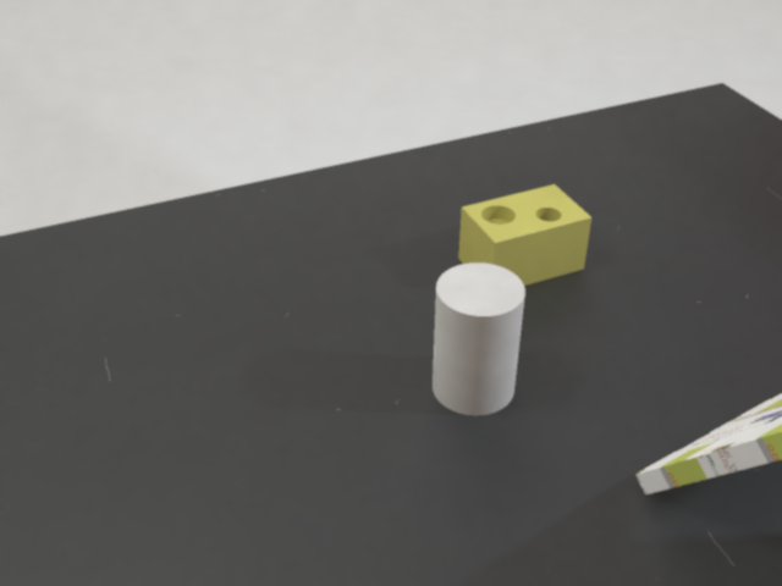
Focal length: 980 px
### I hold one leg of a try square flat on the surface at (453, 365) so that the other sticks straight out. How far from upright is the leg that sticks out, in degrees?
90

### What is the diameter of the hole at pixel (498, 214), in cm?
2.4

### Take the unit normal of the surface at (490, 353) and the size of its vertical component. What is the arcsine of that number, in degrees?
0

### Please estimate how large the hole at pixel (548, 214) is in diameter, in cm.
1.8

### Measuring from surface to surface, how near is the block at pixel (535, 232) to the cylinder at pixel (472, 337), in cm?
7.0

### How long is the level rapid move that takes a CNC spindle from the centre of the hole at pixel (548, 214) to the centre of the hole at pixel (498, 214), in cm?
3.5

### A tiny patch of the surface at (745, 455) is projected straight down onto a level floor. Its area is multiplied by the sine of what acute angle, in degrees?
0

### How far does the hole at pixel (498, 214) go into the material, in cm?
1.1

